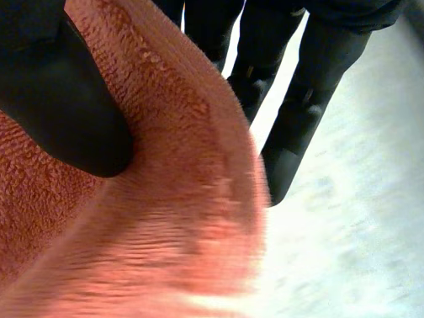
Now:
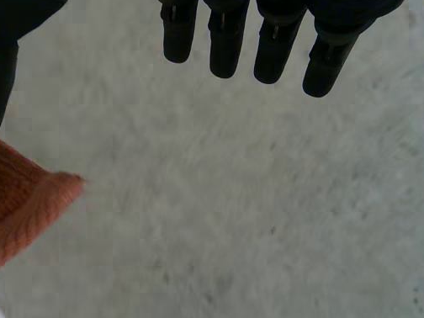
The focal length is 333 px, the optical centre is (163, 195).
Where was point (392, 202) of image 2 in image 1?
out of view
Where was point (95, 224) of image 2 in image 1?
out of view
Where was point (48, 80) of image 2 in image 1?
out of view
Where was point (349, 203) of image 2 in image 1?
out of view
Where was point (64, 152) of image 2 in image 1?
out of view
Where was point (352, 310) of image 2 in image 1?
out of view
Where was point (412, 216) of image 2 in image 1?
out of view
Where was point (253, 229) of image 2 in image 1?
out of view
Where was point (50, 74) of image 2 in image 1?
out of view
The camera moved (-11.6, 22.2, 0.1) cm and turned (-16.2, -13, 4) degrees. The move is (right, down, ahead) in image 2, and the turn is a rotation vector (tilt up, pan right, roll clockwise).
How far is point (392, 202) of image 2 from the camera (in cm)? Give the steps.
Match in image 1: out of view, so can't triangulate
Estimated depth ≈ 55.1 cm
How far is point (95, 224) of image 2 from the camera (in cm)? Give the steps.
Match in image 1: out of view, so can't triangulate
Estimated depth ≈ 47.5 cm
